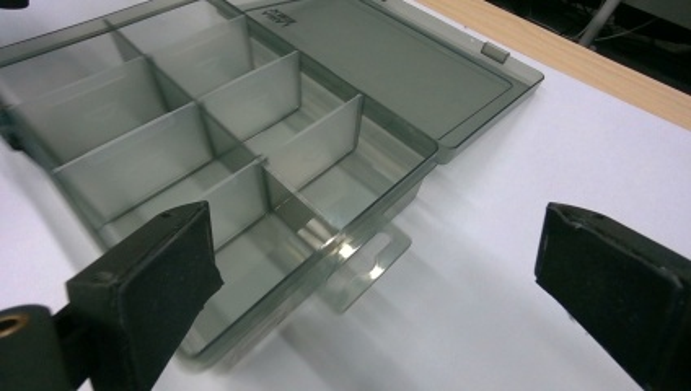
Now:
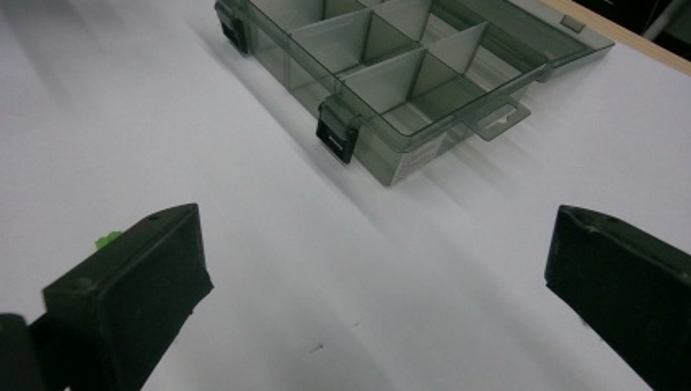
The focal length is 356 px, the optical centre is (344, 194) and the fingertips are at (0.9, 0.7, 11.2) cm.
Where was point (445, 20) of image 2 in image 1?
[323, 85]
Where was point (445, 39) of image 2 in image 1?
[299, 135]
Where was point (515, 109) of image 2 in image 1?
[391, 239]
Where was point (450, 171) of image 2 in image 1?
[318, 324]
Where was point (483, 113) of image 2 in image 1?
[338, 260]
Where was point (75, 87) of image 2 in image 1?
out of view
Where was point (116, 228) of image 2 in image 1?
out of view
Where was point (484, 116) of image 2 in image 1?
[339, 267]
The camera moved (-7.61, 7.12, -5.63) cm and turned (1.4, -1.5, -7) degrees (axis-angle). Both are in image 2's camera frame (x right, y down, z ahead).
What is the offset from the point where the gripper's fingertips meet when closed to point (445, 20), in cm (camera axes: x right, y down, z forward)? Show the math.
Same point in image 1: (323, 85)
Lens distortion: small
Without the rotation = (323, 85) rotated by (-1.4, 1.5, 7) degrees = (345, 93)
Parallax in x = 345 - 445 = -100 px
Pixels from centre = 345 - 344 = 1 px
Depth = (focal length * move right - pixels from centre * move ahead) / parallax = (356 * (-7.61) - 1 * (-5.63)) / (-100) = (-2709.16 - (-5.63)) / (-100) = -2703.53 / (-100) = 27.0 cm
Right of the camera ~ 7.7 cm
Down from the camera ~ -13.4 cm
Offset = (right, down, depth) - fingertips = (7.7, -13.4, 27.0) - (0.9, 0.7, 11.2) = (6.8, -14.1, 15.8) cm
If I closed now, would that point be between the fingertips? no
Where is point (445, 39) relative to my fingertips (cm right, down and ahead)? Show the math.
Same point in image 1: (299, 135)
Lens distortion: small
Without the rotation = (299, 135) rotated by (-1.4, 1.5, 7) degrees = (316, 140)
Parallax in x = 316 - 445 = -129 px
Pixels from centre = 316 - 344 = -28 px
Depth = (focal length * move right - pixels from centre * move ahead) / parallax = (356 * (-7.61) - (-28) * (-5.63)) / (-129) = (-2709.16 - 157.64) / (-129) = -2866.8 / (-129) = 22.2 cm
Right of the camera = (x - centre x) * depth / focal length = (445 - 344) * 22.2 / 356 = 6.3 cm
Down from the camera = (y - centre y) * depth / focal length = (39 - 194) * 22.2 / 356 = -9.7 cm
Offset = (right, down, depth) - fingertips = (6.3, -9.7, 22.2) - (0.9, 0.7, 11.2) = (5.4, -10.4, 11.0) cm
If I closed now, would that point be between the fingertips? no
